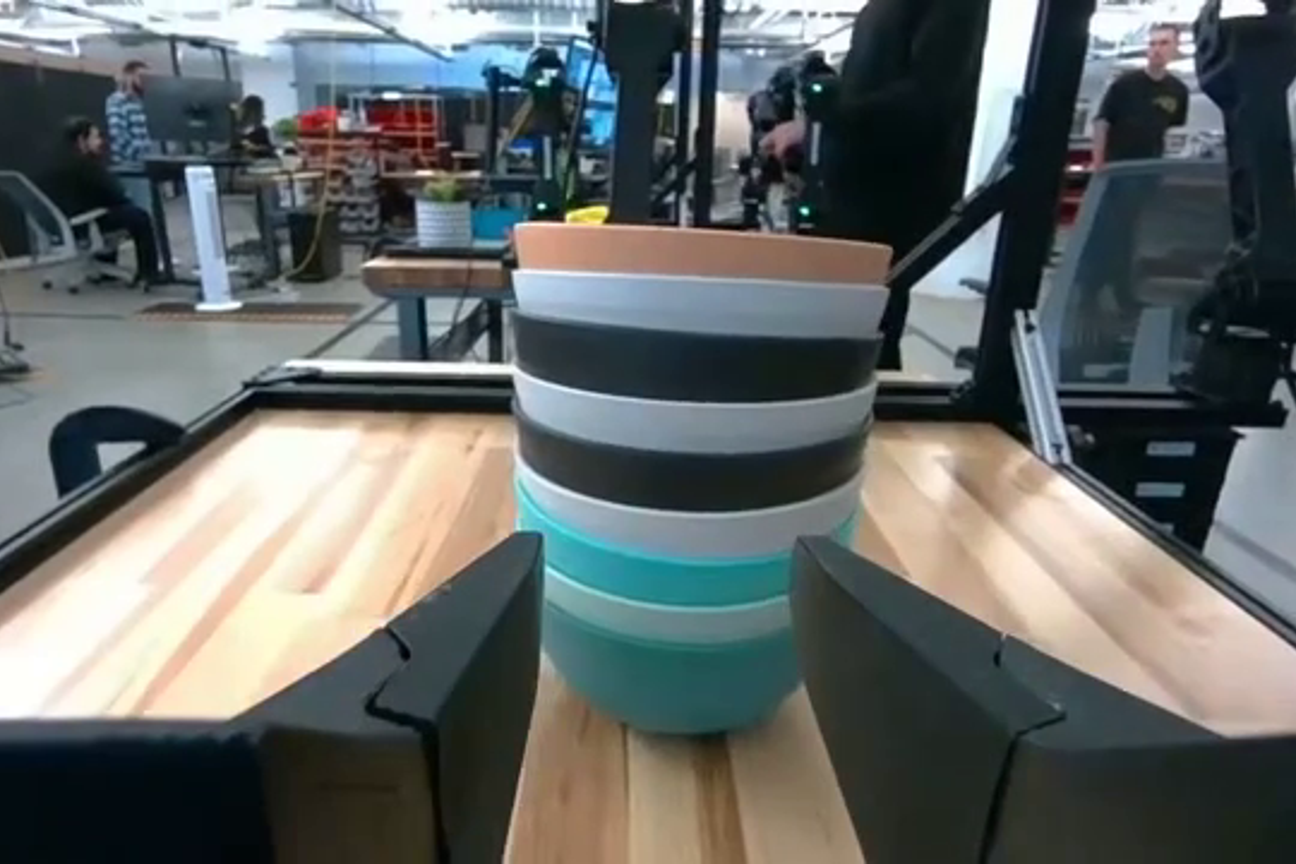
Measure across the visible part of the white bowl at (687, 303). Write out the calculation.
Physical size ~ 12.7 cm
Opposite edges: (516, 297), (883, 313)
Size in pixels = sqrt((883 - 516)**2 + (313 - 297)**2) = 367 px
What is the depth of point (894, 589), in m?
0.087
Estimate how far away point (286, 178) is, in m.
5.309
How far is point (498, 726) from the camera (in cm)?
7.9
